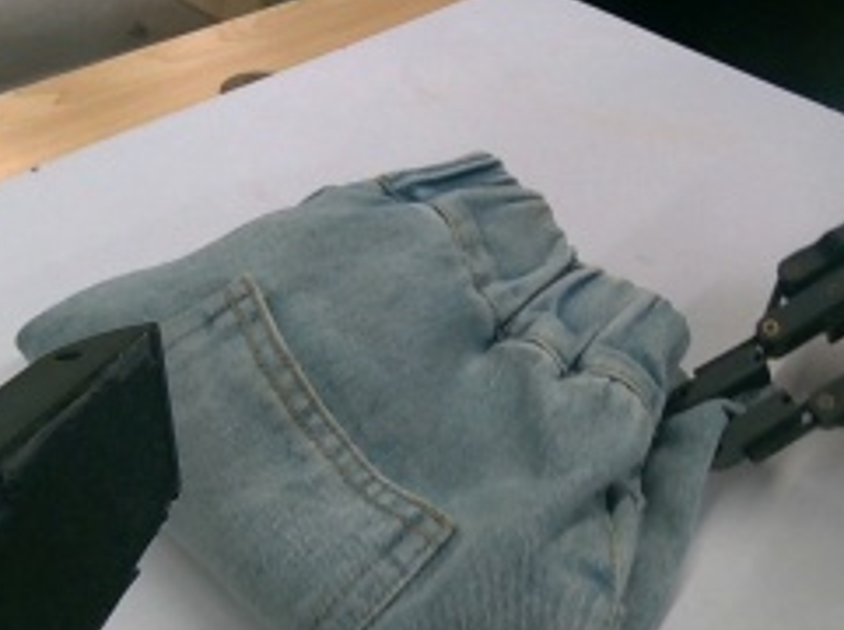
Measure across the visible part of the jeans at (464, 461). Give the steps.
Actual size ≈ 17.4 cm
Opposite edges: (206, 246), (656, 621)
Size in pixels = √((656 - 206)² + (621 - 246)²) = 586 px
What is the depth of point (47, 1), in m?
1.869
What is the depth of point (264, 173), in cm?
36.4
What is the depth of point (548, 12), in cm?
54.2
